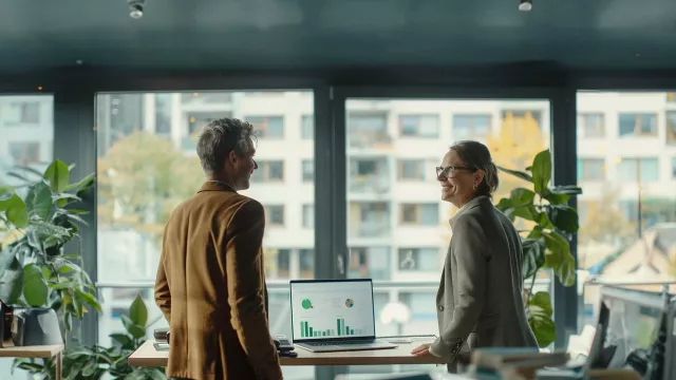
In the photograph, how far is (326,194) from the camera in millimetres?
4633

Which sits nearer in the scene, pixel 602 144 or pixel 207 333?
pixel 207 333

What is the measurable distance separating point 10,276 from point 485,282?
2639mm

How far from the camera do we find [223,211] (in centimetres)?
238

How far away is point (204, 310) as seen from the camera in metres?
2.39

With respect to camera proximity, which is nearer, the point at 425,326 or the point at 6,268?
the point at 6,268

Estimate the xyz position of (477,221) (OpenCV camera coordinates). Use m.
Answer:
(0.51, 0.11, 2.71)

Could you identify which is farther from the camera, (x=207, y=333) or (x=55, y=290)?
(x=55, y=290)

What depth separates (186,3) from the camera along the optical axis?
3.59 meters

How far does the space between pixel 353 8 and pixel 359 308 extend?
1461 millimetres

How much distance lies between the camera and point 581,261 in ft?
15.4

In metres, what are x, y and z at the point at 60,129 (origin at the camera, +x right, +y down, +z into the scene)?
(-1.76, -0.39, 4.71)

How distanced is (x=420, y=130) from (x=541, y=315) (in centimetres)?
137

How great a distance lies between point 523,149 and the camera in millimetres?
4688

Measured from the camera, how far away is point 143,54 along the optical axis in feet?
14.5

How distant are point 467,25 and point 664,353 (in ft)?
8.56

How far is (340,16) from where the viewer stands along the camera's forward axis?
12.3 ft

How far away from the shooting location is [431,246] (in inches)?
186

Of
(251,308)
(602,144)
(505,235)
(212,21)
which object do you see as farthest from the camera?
(602,144)

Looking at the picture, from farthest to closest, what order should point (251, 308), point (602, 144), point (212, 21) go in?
point (602, 144) > point (212, 21) > point (251, 308)

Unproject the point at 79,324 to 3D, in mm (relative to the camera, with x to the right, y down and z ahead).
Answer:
(-1604, 836, 4613)

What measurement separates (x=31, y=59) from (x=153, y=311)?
174 cm

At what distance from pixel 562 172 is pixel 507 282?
2.16 metres
